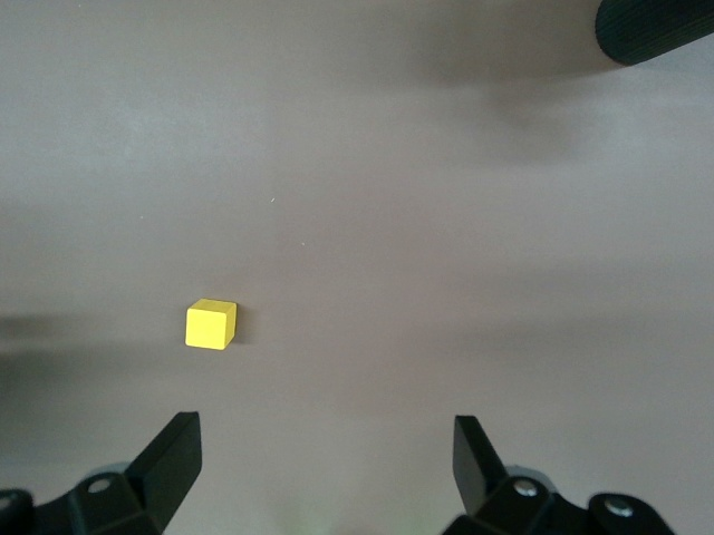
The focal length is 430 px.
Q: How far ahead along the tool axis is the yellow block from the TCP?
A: 37.0 centimeters
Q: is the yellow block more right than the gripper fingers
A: no
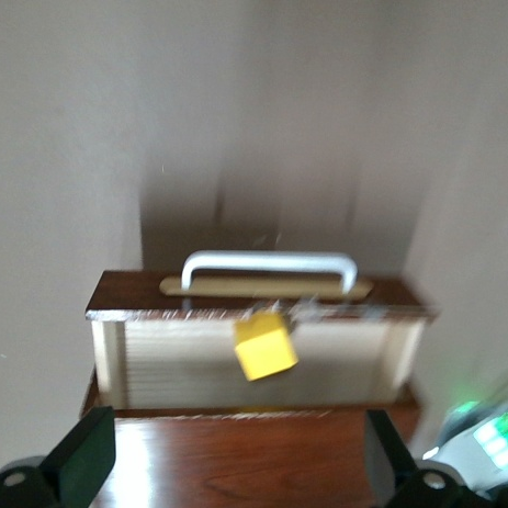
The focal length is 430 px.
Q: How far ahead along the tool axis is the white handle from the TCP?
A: 23.7 centimeters
